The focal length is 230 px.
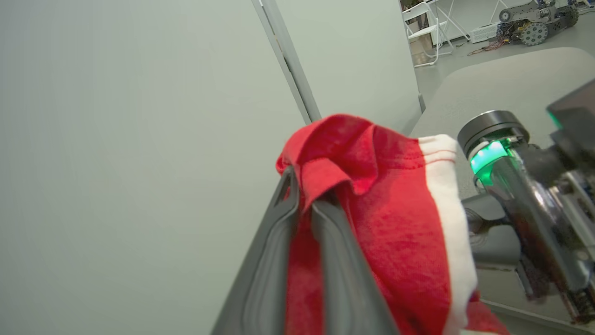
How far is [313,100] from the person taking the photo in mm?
746

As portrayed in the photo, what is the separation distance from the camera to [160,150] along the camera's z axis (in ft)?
1.447

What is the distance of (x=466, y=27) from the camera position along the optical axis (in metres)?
3.066

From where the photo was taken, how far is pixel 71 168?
34.7 cm

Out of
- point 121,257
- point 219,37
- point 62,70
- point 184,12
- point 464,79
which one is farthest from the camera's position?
point 464,79

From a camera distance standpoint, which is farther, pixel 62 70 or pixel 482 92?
pixel 482 92

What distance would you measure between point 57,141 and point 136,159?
113 mm

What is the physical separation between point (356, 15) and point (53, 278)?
1.147 meters

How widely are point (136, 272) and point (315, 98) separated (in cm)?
64.6

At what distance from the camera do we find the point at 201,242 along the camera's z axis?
1.659 ft

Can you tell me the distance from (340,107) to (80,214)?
768 mm

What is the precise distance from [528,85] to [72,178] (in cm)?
121.6

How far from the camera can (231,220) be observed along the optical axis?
0.557 metres

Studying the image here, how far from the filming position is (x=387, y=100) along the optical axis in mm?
1110

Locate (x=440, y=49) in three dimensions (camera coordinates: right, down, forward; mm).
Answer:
(2193, -1724, 3419)

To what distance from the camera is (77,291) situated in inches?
14.00

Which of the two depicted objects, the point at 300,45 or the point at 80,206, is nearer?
the point at 80,206

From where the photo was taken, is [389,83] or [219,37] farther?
[389,83]

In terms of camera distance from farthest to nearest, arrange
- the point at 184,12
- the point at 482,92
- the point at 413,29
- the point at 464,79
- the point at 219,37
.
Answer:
the point at 413,29, the point at 464,79, the point at 482,92, the point at 219,37, the point at 184,12

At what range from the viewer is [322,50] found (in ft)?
2.471

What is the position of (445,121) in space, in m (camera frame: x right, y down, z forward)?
(0.491, -0.131, 0.748)

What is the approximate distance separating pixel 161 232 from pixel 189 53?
37.6 cm

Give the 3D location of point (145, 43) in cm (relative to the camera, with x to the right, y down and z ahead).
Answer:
(-28.9, -22.0, 41.2)
